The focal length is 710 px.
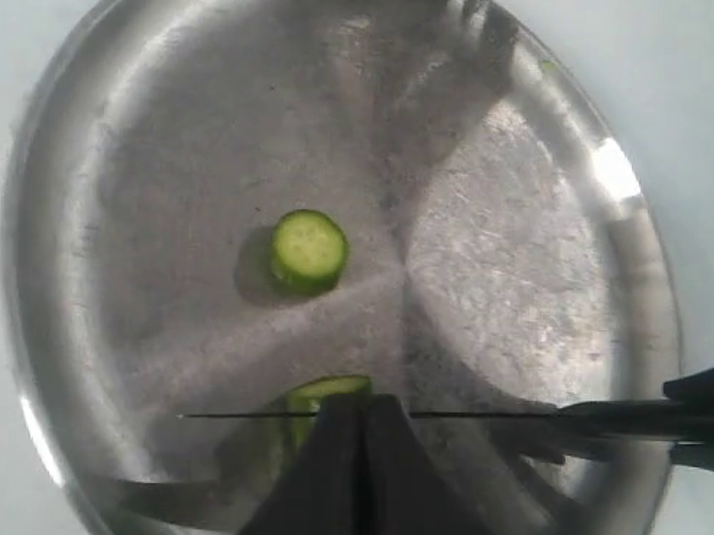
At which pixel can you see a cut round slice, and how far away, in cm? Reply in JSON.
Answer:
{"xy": [309, 247], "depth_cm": 22.3}

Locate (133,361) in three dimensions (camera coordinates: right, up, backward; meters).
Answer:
(-0.061, -0.026, -0.195)

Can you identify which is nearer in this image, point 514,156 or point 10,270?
point 10,270

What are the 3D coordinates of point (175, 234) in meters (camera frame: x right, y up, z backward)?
(-0.055, 0.010, -0.214)

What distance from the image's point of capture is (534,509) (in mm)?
242

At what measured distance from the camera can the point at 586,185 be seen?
32.1cm

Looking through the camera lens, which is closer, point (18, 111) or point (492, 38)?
point (18, 111)

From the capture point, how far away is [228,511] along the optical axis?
194mm

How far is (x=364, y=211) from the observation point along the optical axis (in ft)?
0.833

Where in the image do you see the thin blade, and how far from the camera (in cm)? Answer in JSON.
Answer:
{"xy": [491, 416], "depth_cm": 24.8}

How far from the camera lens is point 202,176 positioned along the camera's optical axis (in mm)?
226

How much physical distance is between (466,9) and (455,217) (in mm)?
96

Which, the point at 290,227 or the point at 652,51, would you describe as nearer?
the point at 290,227

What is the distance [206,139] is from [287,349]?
0.074 m

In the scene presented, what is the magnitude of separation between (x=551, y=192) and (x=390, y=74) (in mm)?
89

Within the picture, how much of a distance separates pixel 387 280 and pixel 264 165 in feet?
0.190

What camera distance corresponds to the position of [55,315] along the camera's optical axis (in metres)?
0.188

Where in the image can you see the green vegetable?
(325,391)

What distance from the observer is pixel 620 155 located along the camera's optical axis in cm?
32.9

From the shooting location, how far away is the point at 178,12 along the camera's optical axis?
234 mm
